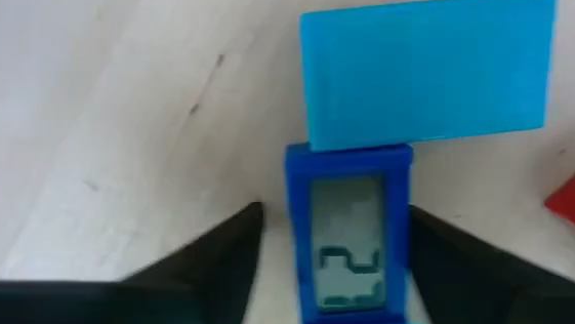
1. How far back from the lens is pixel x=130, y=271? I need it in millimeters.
100 mm
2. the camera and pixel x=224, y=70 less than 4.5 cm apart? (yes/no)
No
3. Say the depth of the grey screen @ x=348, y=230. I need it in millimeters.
80 mm
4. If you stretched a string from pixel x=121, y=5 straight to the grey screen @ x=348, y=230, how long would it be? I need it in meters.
0.073 m
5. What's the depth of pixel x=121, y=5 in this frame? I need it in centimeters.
7.5 cm
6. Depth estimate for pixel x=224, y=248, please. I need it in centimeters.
7.4 cm
